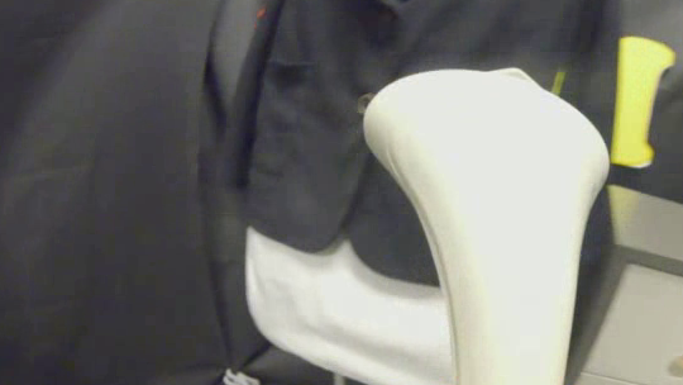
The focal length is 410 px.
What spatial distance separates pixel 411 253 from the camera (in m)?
0.48

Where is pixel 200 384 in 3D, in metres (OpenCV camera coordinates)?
(-0.489, 0.600, 1.044)

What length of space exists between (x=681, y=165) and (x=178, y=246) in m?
1.25

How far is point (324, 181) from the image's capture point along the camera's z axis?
50.2cm

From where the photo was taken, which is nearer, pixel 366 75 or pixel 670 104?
pixel 366 75

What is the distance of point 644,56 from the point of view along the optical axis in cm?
65.3

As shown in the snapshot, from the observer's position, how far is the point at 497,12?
379 mm

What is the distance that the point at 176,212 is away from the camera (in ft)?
3.29

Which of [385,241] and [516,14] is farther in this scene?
[385,241]

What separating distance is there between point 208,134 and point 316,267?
0.67 m

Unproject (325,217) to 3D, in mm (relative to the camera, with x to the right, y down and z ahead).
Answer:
(-20, 34, 514)

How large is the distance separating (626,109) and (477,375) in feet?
2.83

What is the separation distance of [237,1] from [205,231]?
2.329ft

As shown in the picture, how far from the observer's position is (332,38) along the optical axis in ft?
1.51

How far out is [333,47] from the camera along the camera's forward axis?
1.511 ft

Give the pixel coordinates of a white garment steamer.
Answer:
(500, 224)

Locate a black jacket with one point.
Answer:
(449, 22)

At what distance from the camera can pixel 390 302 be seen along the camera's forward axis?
0.51m

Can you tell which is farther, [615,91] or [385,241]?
[385,241]
